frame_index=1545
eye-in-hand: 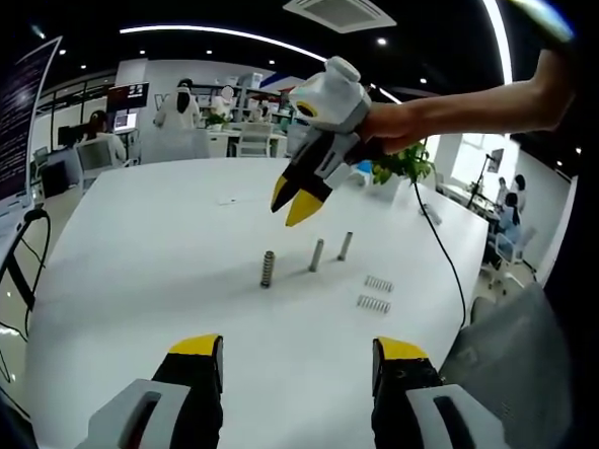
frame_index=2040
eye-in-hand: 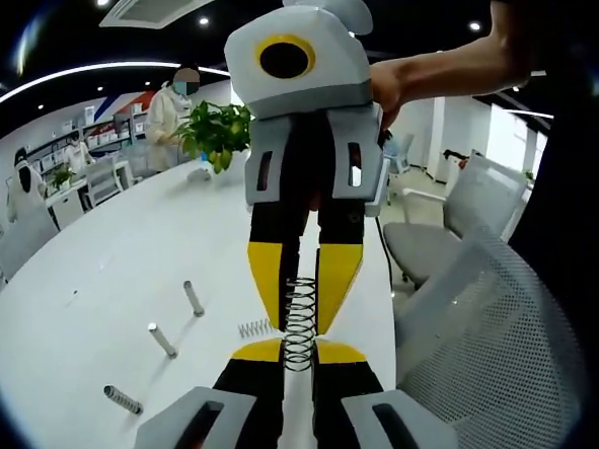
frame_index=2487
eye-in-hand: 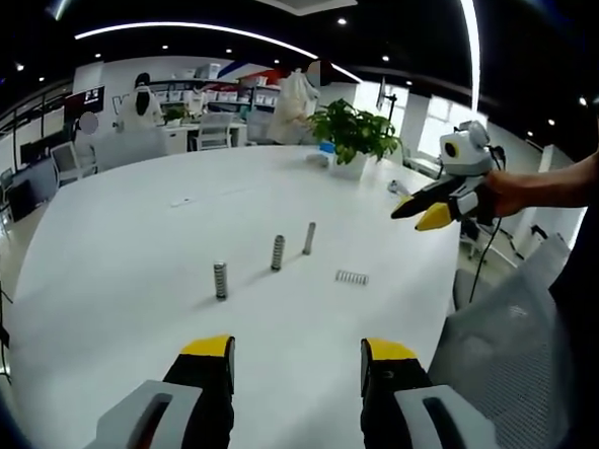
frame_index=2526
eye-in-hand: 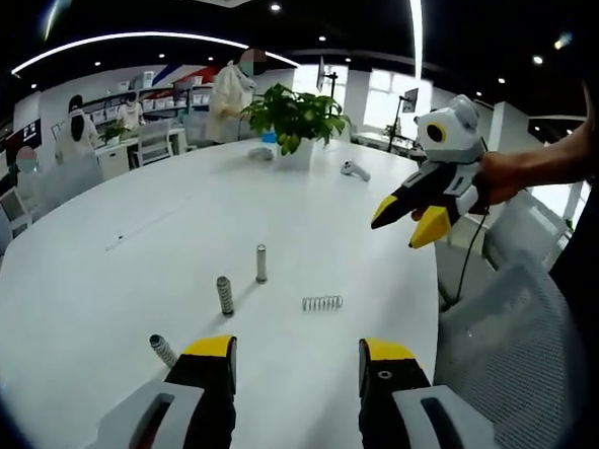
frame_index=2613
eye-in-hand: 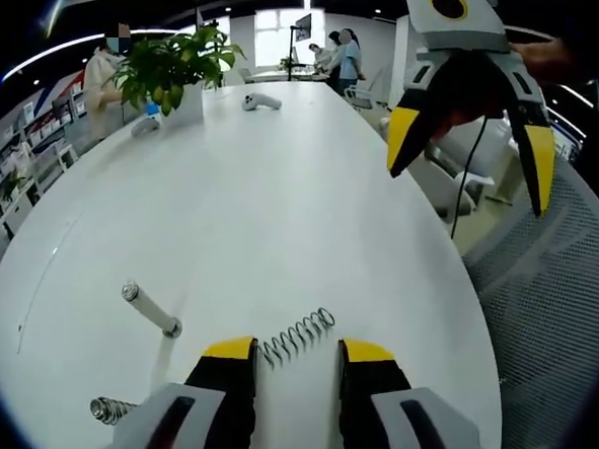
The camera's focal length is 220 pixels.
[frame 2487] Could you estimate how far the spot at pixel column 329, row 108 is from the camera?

824 mm

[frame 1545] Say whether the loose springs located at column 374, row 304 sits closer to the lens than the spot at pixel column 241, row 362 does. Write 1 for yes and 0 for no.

0

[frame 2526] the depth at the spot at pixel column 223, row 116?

1290 mm

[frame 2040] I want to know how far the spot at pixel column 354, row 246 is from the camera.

97 mm

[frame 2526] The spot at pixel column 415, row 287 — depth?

308 mm

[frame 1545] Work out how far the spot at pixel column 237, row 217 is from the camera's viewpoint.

489 mm

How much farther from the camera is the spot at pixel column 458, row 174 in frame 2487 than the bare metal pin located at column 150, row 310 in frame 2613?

150 mm

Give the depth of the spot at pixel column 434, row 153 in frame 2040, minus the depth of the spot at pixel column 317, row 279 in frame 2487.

3734 mm

